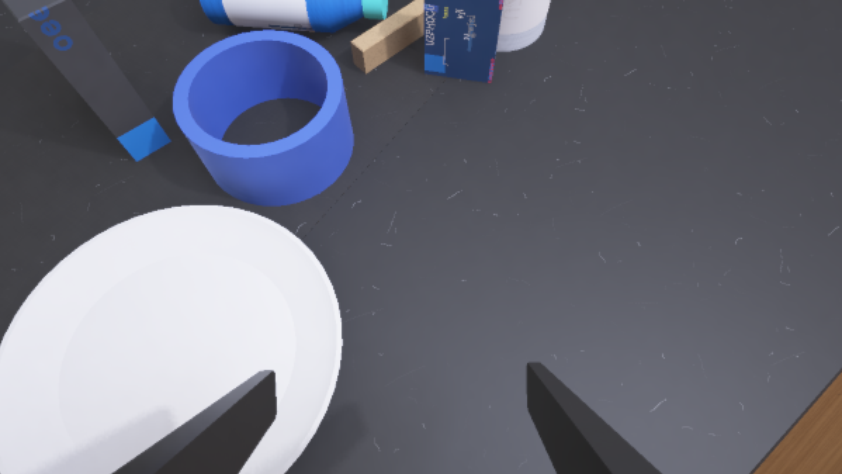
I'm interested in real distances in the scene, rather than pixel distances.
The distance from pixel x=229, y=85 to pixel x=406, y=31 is 12 centimeters.
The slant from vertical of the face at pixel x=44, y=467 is 67°.
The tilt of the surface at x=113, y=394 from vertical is 90°.
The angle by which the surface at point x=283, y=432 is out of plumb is 67°.
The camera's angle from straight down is 28°.
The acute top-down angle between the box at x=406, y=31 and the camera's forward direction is 48°.
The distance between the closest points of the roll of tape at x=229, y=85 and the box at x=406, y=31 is 3 centimeters.
